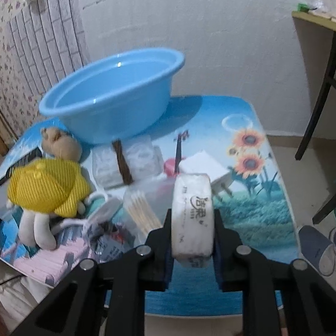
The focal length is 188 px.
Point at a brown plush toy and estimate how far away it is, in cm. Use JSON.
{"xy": [59, 142], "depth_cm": 22.3}
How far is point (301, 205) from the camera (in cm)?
75.4
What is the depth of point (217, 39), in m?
0.626
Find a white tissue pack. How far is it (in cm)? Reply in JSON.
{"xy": [192, 216], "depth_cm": 9.7}
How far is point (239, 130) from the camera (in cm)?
27.8
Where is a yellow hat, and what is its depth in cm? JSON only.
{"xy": [46, 191], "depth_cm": 15.5}
